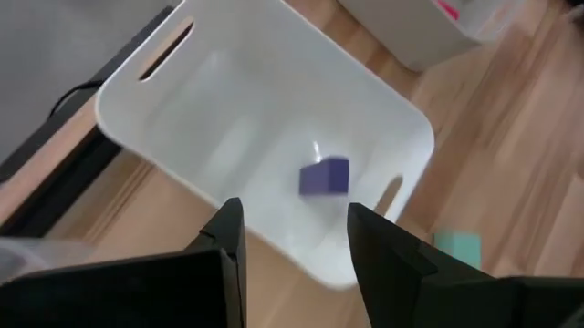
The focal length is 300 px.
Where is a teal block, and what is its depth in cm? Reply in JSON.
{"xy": [459, 244], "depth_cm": 26.9}
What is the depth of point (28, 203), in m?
0.205
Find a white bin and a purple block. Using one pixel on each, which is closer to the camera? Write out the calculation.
White bin: pixel (258, 101), depth ≈ 26.9 cm
Purple block: pixel (325, 174), depth ≈ 20.1 cm
Compare the depths: 20.1 < 26.9
Closer to the camera: purple block
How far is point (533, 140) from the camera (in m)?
0.346
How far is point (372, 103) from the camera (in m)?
0.237
